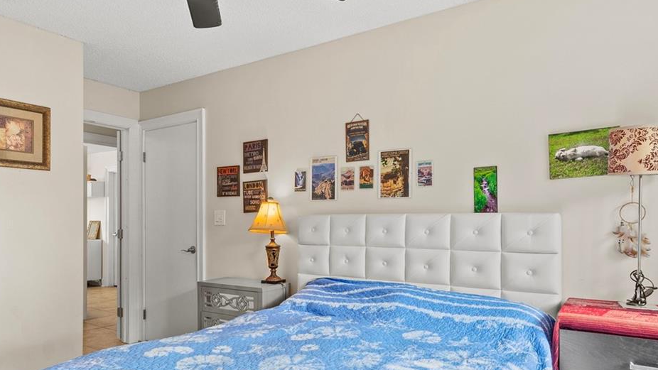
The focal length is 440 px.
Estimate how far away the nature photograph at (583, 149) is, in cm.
228.0
